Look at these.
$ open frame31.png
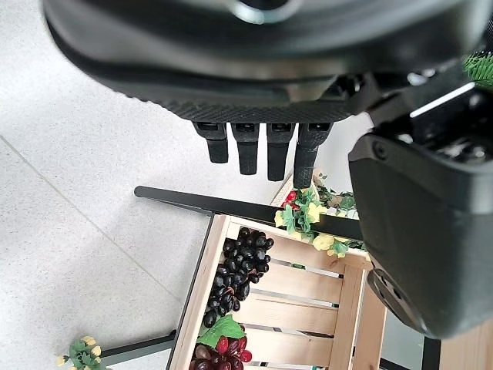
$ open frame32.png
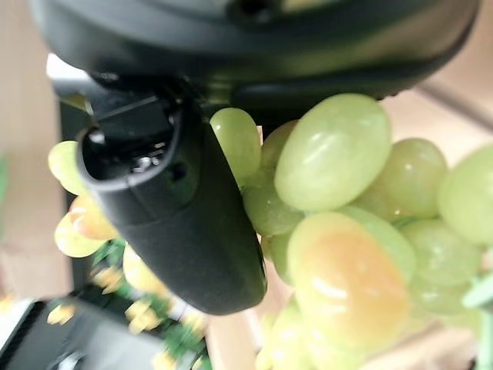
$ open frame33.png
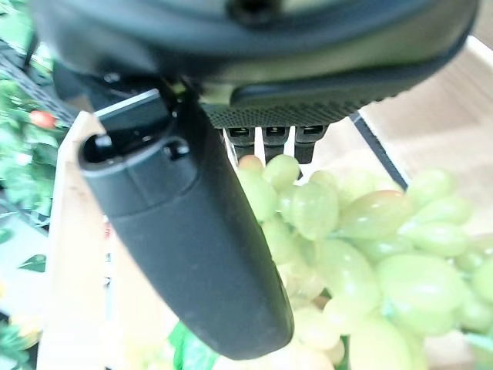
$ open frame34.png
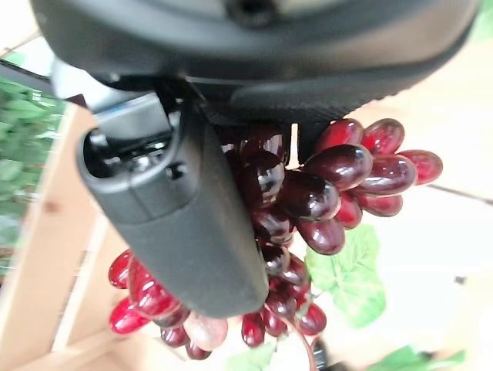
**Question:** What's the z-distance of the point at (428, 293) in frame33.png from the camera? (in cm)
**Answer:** 10.6 centimeters

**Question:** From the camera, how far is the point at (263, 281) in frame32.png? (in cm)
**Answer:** 9.3 centimeters

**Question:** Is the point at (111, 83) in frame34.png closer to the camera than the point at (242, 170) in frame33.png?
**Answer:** Yes

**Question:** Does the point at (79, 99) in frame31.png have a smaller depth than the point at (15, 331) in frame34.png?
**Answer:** No

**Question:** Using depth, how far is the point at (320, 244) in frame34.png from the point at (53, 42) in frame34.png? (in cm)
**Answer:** 9.7 centimeters

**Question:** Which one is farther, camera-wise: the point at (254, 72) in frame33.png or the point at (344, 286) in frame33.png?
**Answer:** The point at (344, 286) in frame33.png

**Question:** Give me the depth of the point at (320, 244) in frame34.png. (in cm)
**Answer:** 9.5 centimeters

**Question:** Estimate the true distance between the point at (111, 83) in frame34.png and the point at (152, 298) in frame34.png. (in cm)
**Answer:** 6.6 centimeters

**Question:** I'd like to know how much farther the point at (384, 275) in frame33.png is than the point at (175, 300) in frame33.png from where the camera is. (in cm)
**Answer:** 4.6 centimeters

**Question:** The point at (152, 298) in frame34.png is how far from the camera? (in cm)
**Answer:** 7.9 centimeters

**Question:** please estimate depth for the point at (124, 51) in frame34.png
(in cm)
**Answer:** 4.2 centimeters

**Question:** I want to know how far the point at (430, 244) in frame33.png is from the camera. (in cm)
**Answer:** 12.1 centimeters

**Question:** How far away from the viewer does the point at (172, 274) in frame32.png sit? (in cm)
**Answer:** 7.3 centimeters

